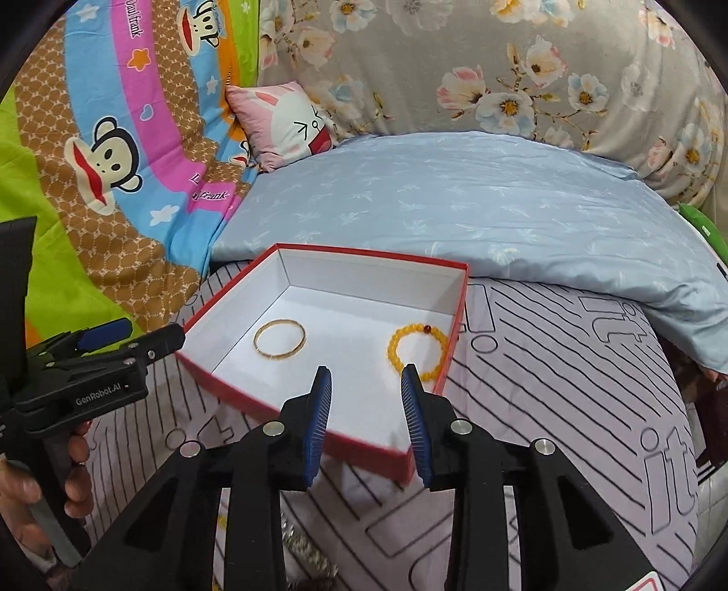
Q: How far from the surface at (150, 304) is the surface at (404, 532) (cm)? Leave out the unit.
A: 48.6
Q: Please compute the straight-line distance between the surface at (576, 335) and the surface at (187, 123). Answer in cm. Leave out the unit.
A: 86.8
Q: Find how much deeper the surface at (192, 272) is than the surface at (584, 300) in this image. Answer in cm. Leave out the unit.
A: 13.4
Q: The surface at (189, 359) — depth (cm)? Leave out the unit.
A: 19.5
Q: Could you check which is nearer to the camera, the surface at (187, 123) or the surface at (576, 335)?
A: surface at (576, 335)
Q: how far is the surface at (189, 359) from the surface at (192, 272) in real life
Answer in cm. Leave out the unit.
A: 27.5
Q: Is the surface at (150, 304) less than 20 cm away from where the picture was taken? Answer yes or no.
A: no
